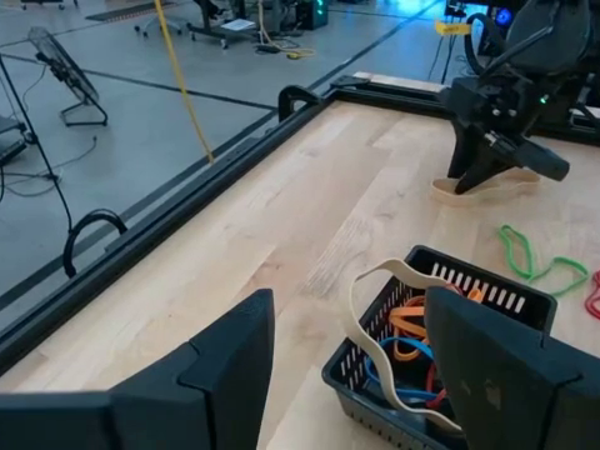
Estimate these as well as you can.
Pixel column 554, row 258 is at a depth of 15.5 in.
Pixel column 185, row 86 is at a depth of 128.5 in.
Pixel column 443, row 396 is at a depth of 10.5 in.
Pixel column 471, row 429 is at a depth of 3.2 in.
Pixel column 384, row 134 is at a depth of 24.4 in.
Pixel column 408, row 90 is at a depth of 28.7 in.
